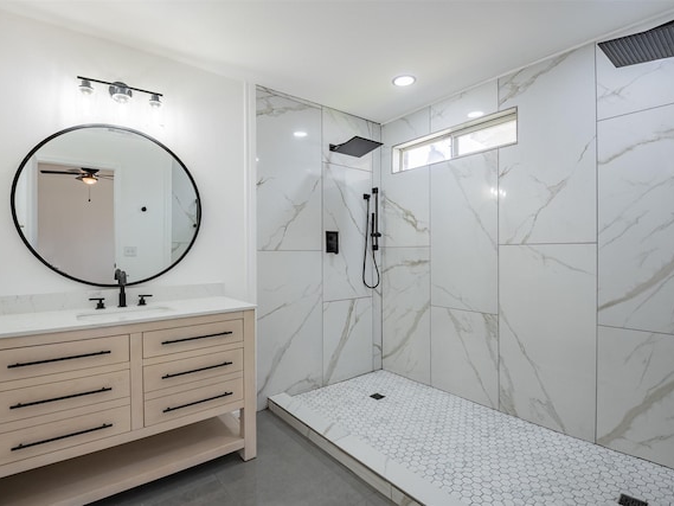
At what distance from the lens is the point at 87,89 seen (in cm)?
212

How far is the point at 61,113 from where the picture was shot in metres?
2.11

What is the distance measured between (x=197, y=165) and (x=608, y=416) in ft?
10.0

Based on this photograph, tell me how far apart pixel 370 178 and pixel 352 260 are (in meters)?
0.84

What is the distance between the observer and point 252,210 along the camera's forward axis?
2.78 meters

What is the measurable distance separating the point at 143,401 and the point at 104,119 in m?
1.64

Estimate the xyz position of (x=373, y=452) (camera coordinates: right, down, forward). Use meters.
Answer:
(0.22, 1.16, 2.12)

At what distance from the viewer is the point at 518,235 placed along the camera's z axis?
8.34 feet

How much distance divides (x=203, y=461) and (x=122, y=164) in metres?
1.81

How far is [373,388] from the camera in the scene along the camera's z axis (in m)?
3.18

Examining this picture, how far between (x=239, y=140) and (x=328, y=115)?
91 cm

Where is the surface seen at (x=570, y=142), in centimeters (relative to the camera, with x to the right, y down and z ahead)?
(148, -70, 227)

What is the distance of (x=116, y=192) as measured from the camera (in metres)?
2.28

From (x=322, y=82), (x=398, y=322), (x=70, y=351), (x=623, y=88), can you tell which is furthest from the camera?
(x=398, y=322)

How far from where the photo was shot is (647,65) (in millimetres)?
1962

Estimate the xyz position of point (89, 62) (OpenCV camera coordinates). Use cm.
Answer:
(-145, -112, 219)

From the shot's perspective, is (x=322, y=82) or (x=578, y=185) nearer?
(x=578, y=185)

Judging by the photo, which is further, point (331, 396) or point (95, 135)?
point (331, 396)

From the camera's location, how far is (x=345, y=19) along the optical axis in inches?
79.6

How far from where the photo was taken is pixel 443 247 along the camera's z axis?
9.96ft

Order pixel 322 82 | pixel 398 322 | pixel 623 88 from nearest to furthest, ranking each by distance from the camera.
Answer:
pixel 623 88 < pixel 322 82 < pixel 398 322

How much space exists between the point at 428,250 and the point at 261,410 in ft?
6.21

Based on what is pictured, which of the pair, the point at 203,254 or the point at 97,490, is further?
the point at 203,254
